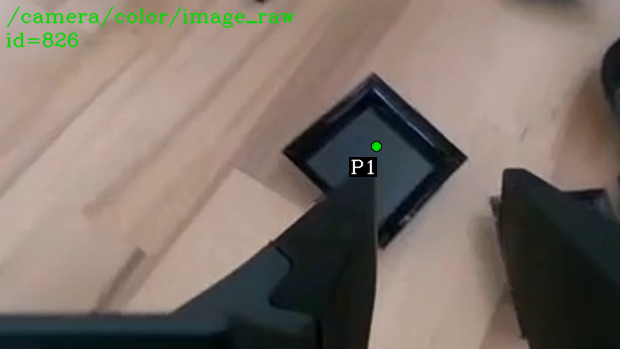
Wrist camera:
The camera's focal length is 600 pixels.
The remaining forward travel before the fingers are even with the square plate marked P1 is 6.4 inches.
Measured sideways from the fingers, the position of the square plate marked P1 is 0.7 inches left.
